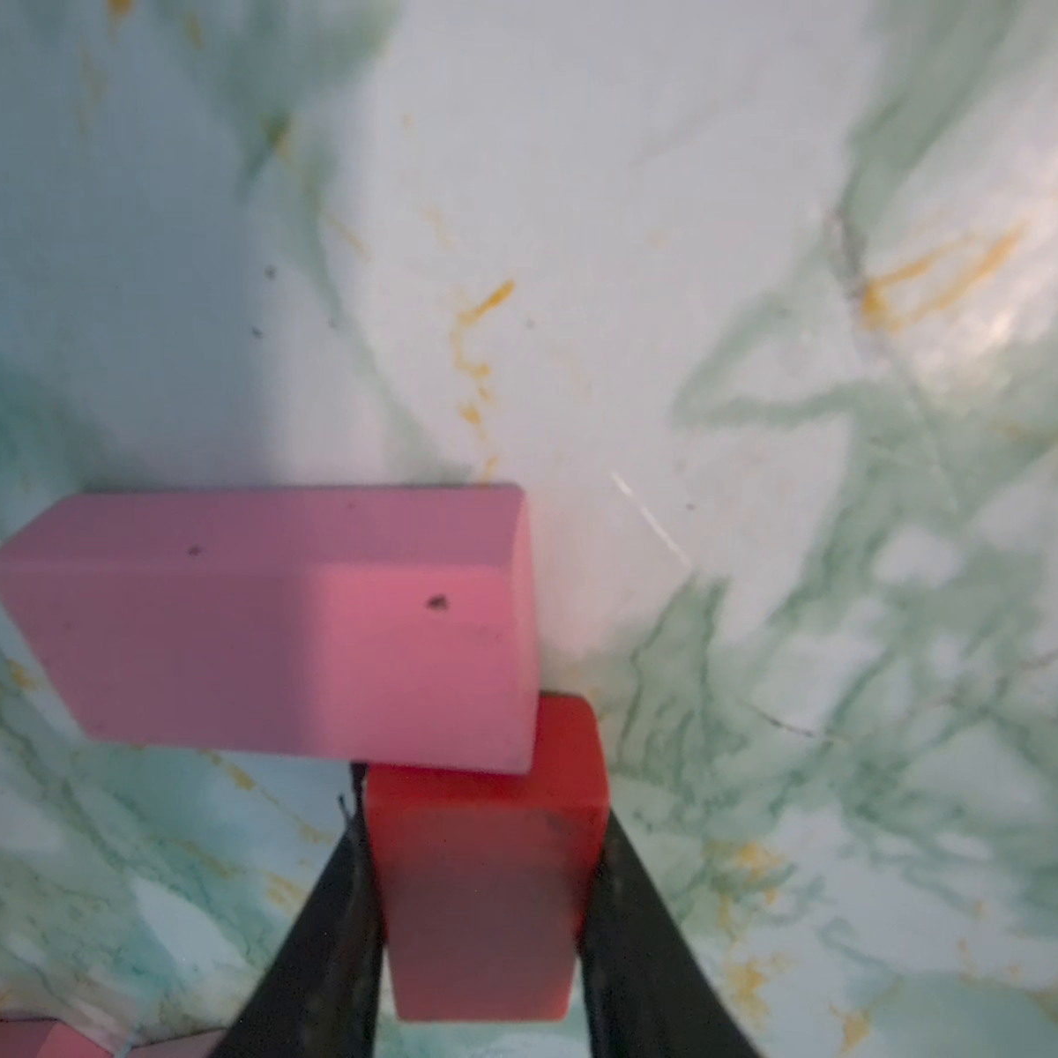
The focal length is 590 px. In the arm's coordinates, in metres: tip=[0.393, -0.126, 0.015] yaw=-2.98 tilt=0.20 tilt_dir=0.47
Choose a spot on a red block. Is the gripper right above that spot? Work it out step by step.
Red block: pixel (484, 846)
Spot straight below the gripper: (474, 832)
Offset right in the image ≈ 0.004 m
Offset up in the image ≈ 0.019 m, ignoring height (the point only appears below the landing spot because of the viewpoint)
Image right, in the arm's axes = (cos(yaw), sin(yaw)) = (cos(-2.98), sin(-2.98)) = (-0.987, -0.161)
Image up, in the arm's axes = (-sin(yaw), cos(yaw)) = (0.161, -0.987)
Move = offset right · image right + offset up · image up = 0.004 · (-0.987, -0.161) + 0.019 · (0.161, -0.987) = (-0.001, -0.019) m
New position = tip + move = (0.393, -0.126) + (-0.001, -0.019) = (0.392, -0.145) m
Distance to move = √((-0.001)² + (-0.019)²) = 0.019 m
Lined up (within 0.02 m)? 0.019 < 0.02, so yes
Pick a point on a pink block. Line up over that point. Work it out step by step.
Pink block: pixel (314, 622)
Spot straight below the gripper: (474, 832)
Offset right in the image ≈ -0.014 m
Offset up in the image ≈ 0.050 m
Image right, in the arm's axes = (cos(yaw), sin(yaw)) = (cos(-2.98), sin(-2.98)) = (-0.987, -0.161)
Image up, in the arm's axes = (-sin(yaw), cos(yaw)) = (0.161, -0.987)
Move = offset right · image right + offset up · image up = -0.014 · (-0.987, -0.161) + 0.050 · (0.161, -0.987) = (0.022, -0.047) m
New position = tip + move = (0.393, -0.126) + (0.022, -0.047) = (0.415, -0.173) m
Distance to move = √(0.022² + (-0.047)²) = 0.052 m
Already lined up (within 0.02 m)? 0.052 ≥ 0.02, so no
